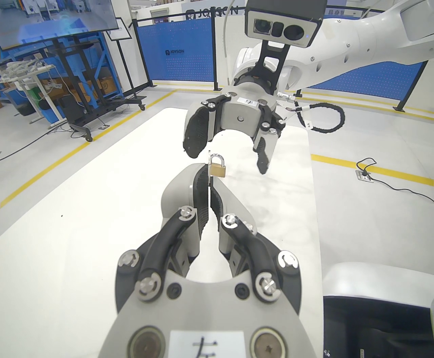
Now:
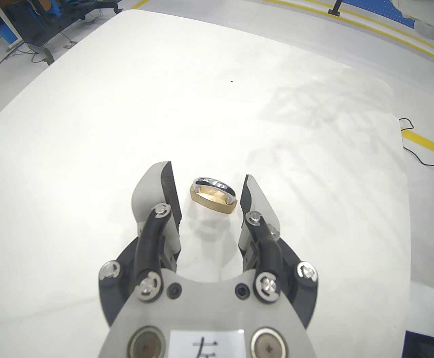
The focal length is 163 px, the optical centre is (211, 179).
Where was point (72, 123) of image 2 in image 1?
[151, 152]
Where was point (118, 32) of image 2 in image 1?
[165, 118]
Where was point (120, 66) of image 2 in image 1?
[169, 132]
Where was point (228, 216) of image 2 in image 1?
[224, 178]
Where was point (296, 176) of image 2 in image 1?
[252, 164]
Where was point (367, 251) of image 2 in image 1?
[288, 187]
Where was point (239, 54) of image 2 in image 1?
hidden
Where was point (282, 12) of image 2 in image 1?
hidden
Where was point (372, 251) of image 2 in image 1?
[290, 188]
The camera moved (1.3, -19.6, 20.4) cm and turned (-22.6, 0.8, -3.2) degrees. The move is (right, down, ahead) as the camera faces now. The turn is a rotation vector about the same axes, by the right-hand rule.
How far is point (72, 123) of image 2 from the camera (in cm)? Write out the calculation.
Match in image 1: (151, 152)
Lens distortion: too large to triangulate
Estimated depth ≈ 21.3 cm
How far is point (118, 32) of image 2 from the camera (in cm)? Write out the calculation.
Match in image 1: (165, 118)
Lens distortion: too large to triangulate
Estimated depth ≈ 30.0 cm
